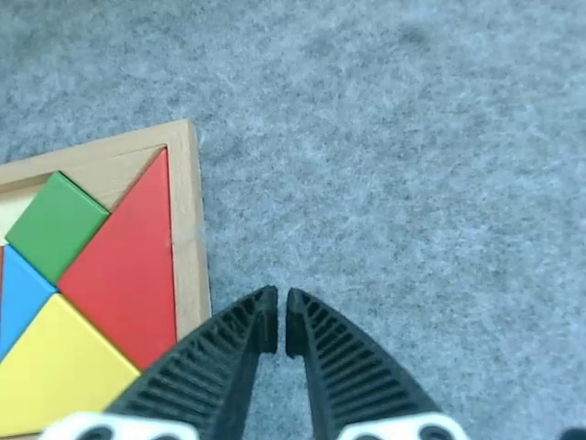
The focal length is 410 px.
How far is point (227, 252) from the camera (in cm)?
16.2
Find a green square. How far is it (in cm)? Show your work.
Pixel: (61, 219)
Edges: (28, 261), (83, 191)
Span in pixels = sqrt((83 - 28)^2 + (261 - 191)^2) = 89 px
Physical span ≈ 3.5 cm
Distance from the camera = focal length * physical span / span in pixels = 410 * 3.5 / 89 = 16.1 cm
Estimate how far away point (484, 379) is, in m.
0.13
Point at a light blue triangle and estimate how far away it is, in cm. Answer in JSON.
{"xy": [27, 291], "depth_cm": 16.4}
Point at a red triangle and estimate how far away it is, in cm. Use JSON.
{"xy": [119, 281], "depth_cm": 15.8}
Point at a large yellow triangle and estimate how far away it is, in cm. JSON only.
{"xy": [61, 370], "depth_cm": 15.3}
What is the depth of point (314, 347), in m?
0.10
